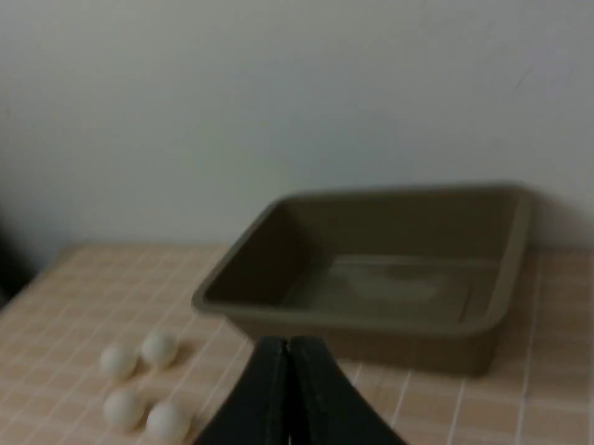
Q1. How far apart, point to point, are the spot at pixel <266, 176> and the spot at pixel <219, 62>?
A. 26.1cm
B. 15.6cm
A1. B

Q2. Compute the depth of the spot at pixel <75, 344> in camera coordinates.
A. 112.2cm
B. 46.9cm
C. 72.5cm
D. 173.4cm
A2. C

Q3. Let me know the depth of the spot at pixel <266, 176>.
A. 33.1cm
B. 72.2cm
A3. B

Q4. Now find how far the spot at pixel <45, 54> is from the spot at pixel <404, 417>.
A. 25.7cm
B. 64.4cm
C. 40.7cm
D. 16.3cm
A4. B

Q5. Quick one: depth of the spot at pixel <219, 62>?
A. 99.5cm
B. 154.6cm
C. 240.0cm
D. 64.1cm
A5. D

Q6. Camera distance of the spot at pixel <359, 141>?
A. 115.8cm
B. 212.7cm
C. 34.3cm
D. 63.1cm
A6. D

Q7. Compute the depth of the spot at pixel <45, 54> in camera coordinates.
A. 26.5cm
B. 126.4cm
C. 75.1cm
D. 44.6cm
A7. C

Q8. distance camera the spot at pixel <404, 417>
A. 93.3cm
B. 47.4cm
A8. B

